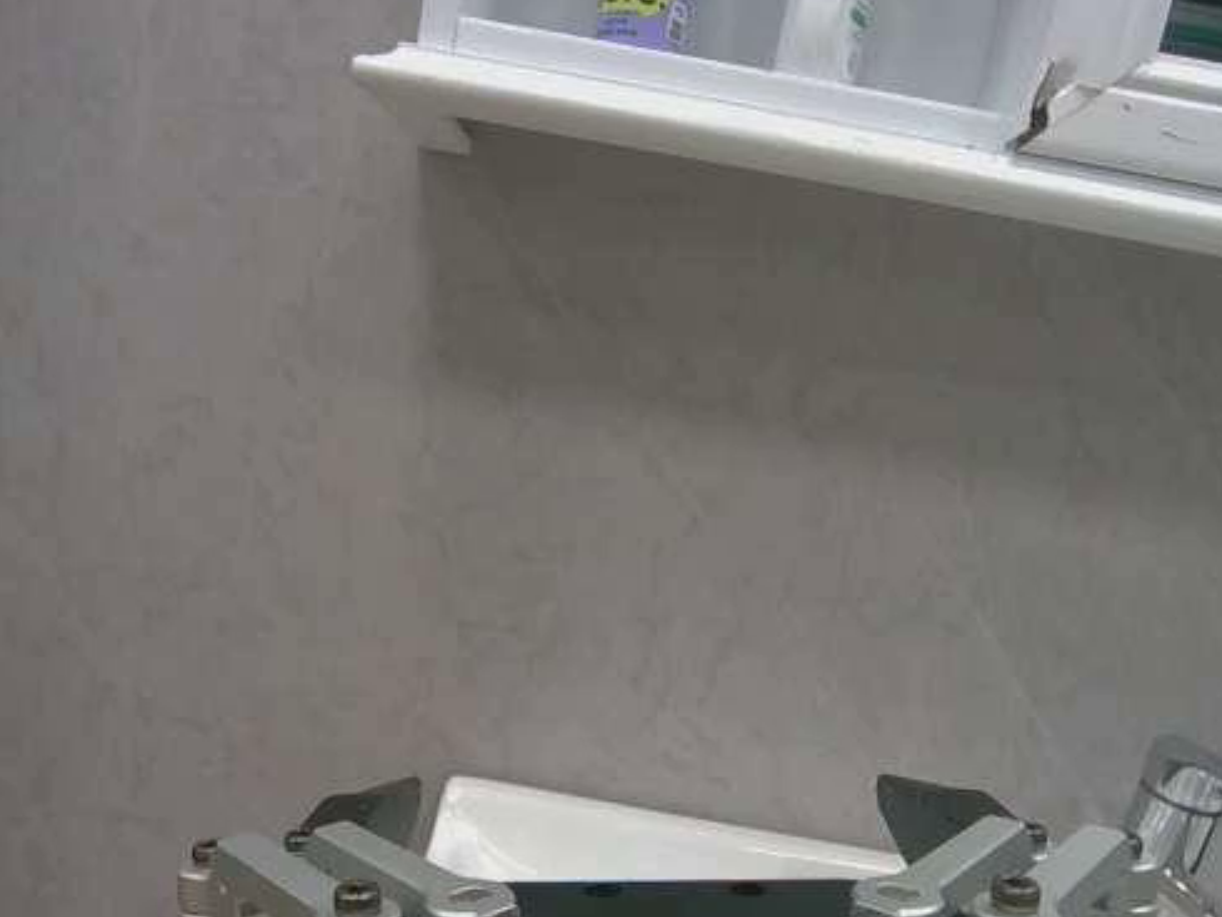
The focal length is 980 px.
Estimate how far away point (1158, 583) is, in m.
0.576
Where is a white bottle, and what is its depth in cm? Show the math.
Location: (828, 6)
Endpoints: (788, 6), (869, 23)
Apparent span = √((869 − 788)² + (23 − 6)²) = 83 px
Real span ≈ 4.1 cm
Depth = focal length × real span ÷ apparent span = 980 × 4.1 ÷ 83 = 48.4 cm
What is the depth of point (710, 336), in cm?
56.2
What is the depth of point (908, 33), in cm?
52.8
